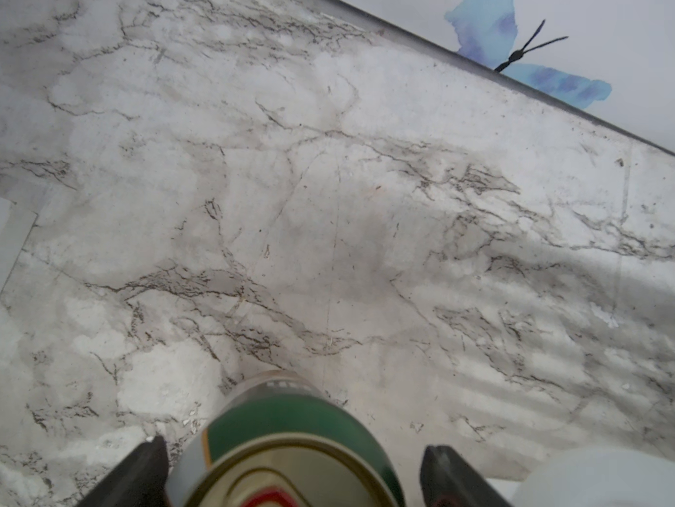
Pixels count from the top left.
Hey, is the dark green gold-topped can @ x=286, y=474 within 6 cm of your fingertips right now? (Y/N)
Y

